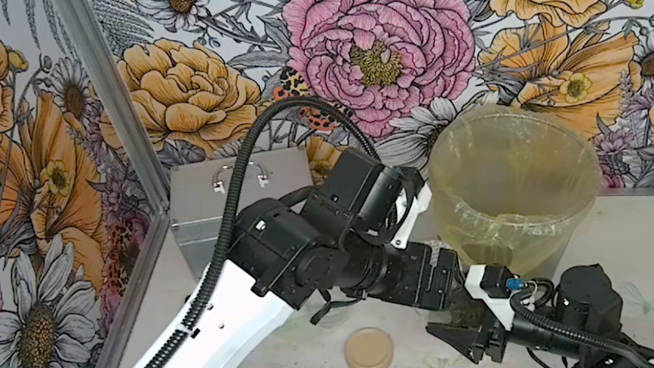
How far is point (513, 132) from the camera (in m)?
0.98
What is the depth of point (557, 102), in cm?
110.4
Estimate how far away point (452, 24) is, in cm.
98.6
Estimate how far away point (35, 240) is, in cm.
85.8
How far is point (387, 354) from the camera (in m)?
0.97
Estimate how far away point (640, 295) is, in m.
1.07
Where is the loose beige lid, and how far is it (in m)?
(368, 351), 0.996 m
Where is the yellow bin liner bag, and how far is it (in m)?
(512, 183), 1.023 m
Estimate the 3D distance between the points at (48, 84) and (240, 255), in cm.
66.9
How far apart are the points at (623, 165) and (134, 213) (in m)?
1.03
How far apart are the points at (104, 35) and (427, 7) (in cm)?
55.9
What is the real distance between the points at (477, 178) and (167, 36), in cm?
59.0
